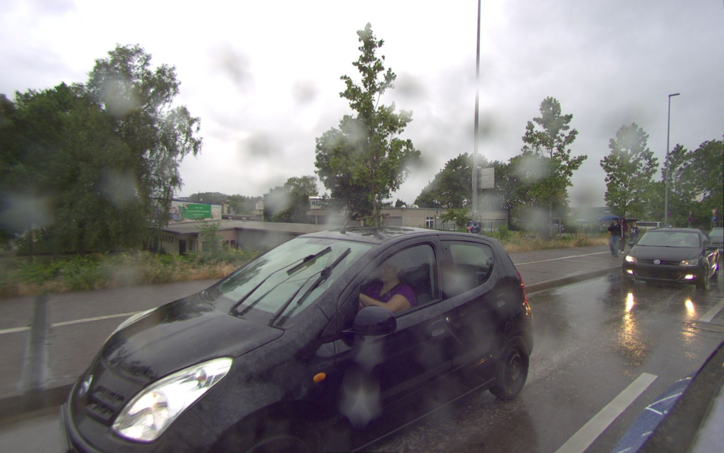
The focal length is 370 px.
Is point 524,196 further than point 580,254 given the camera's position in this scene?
Yes

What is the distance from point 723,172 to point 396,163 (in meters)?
57.8

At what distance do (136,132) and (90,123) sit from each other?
272 cm

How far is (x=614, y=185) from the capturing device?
2861 cm

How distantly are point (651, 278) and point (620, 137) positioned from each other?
24.8m

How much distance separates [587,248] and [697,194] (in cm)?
2699

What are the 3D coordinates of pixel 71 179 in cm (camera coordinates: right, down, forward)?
(-2528, -366, 3307)

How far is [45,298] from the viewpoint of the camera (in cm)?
630

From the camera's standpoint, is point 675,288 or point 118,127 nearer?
point 675,288

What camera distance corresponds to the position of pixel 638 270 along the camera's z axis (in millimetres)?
9529

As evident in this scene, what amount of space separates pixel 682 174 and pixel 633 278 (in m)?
36.8

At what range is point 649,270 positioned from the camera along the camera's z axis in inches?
363

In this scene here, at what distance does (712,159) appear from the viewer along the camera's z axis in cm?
5502

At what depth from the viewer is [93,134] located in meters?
26.3

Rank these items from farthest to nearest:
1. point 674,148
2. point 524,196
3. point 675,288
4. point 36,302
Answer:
point 524,196 → point 674,148 → point 675,288 → point 36,302

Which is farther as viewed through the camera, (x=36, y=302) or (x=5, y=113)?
(x=5, y=113)

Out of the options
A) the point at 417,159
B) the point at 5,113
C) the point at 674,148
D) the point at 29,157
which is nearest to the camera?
the point at 417,159

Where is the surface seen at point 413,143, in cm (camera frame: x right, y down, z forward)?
(199, -266, 1323)

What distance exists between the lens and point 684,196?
35.7m

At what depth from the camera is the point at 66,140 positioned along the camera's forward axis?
2859cm

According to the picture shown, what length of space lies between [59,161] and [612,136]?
4236 centimetres

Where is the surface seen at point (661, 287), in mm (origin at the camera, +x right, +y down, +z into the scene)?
(7328, 1503, 9012)

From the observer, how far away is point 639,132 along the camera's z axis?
28127mm
